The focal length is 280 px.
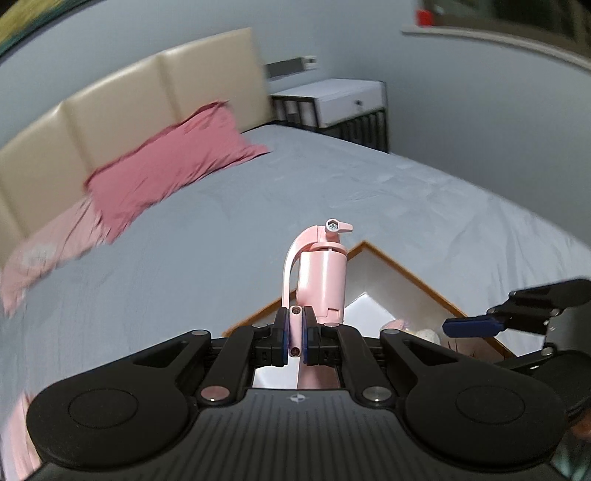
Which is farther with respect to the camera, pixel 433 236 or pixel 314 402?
pixel 433 236

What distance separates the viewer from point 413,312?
11.69 inches

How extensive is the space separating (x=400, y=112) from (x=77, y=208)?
59.44 inches

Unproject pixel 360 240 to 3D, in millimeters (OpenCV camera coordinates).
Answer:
(113, -44, 508)

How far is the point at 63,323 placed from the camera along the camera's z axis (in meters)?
0.483

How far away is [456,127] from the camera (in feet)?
3.320

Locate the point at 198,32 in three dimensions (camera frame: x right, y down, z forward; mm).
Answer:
(-415, -963, 818)

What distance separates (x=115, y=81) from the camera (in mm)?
739

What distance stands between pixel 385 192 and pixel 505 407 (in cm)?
61.2

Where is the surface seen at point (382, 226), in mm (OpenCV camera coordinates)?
(163, -72, 525)

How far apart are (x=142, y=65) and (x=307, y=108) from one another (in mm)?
709

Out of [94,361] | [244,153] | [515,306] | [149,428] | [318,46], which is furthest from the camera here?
[318,46]

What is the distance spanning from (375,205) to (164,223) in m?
0.540

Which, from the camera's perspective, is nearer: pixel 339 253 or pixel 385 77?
pixel 339 253

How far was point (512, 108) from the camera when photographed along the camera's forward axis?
748 millimetres

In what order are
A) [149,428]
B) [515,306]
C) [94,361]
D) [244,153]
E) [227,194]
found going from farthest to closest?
[244,153] > [227,194] > [94,361] > [515,306] > [149,428]

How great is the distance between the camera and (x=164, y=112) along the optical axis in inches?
36.26

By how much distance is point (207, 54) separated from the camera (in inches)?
34.12

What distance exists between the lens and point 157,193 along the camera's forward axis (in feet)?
2.686

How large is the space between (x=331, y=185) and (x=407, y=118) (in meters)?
0.883

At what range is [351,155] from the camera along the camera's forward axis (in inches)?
30.28

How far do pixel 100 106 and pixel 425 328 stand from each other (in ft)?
4.051
